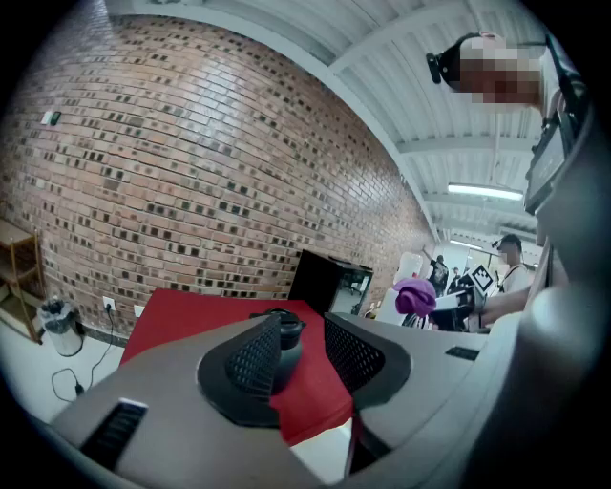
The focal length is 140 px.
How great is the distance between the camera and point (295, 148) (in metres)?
0.920

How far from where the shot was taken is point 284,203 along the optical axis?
96.8cm

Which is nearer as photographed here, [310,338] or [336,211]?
[310,338]

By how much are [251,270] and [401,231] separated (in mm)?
2457

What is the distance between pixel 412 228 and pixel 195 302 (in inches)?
137.03

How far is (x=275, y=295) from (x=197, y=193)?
888 mm

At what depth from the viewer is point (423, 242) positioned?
10.895 feet

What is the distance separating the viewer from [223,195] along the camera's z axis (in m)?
0.757

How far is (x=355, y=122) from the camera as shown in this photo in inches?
45.84

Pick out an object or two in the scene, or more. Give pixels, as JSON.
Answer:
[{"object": "kettle", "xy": [288, 331]}]

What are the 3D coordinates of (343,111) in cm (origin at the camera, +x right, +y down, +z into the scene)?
(39.9, -120.5, 105.9)

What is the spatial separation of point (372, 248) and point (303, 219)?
1.162 m

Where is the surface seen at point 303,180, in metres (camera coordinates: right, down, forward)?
(0.017, -0.426, 1.008)

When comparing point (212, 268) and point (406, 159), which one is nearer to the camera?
point (212, 268)

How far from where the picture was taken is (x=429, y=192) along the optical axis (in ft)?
8.842

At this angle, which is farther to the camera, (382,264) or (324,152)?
(382,264)

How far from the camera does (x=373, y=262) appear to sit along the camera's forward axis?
1830 millimetres

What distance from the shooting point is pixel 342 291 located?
82.1cm
